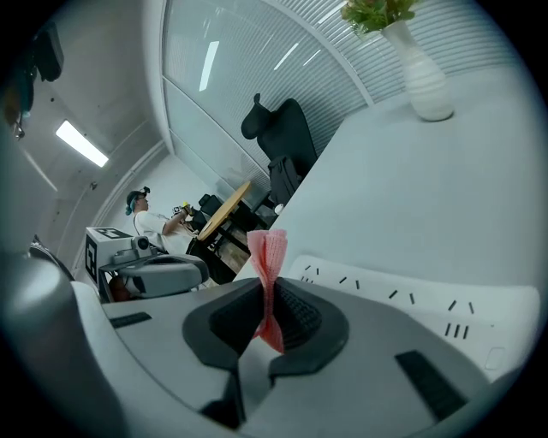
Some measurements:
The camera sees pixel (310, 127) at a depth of seventy-five centimetres.
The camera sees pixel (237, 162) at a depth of one hundred sixty-one centimetres.
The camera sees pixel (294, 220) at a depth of twenty-seven centimetres.
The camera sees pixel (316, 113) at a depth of sixty-five centimetres.
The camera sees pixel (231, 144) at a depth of one hundred thirty-seven centimetres.
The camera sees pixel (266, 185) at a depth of one hundred sixty-five centimetres.
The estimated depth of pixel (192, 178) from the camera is three hundred eight centimetres.
